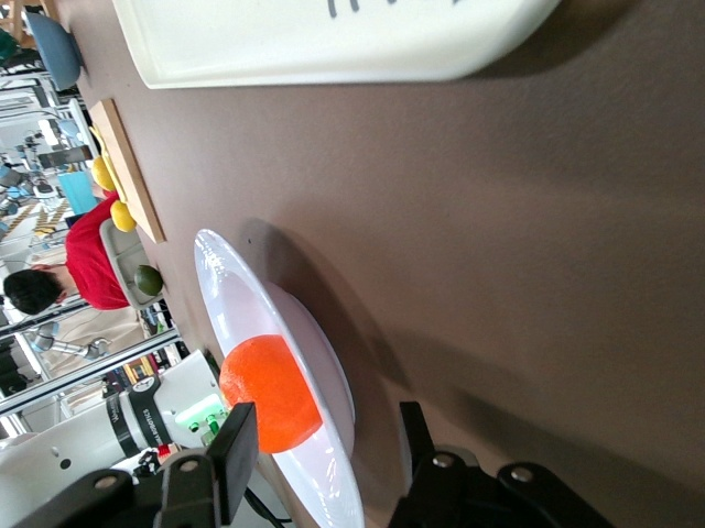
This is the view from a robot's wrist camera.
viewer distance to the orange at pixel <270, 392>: 23.6 cm
